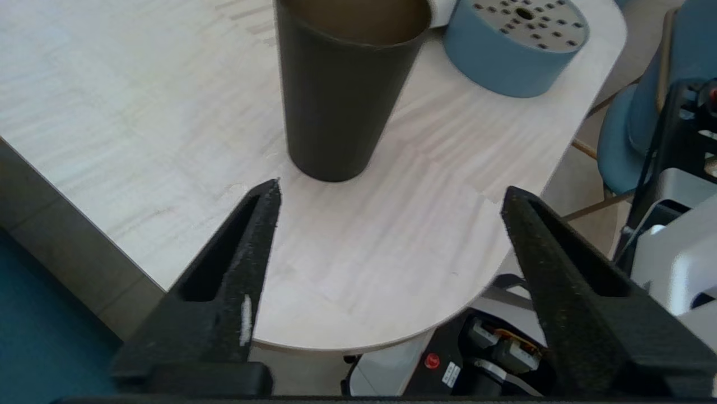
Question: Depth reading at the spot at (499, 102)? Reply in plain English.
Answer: The camera is 352 millimetres from the spot at (499, 102).

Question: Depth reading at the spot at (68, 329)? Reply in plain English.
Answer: The camera is 460 millimetres from the spot at (68, 329).

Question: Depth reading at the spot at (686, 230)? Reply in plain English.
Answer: The camera is 309 millimetres from the spot at (686, 230).

